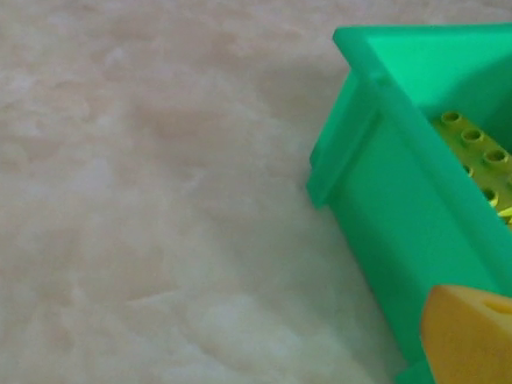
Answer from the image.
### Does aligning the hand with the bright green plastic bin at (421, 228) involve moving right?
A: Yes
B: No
A

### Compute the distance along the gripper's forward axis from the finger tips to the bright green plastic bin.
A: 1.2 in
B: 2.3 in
B

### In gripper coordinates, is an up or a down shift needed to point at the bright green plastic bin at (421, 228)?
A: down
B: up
A

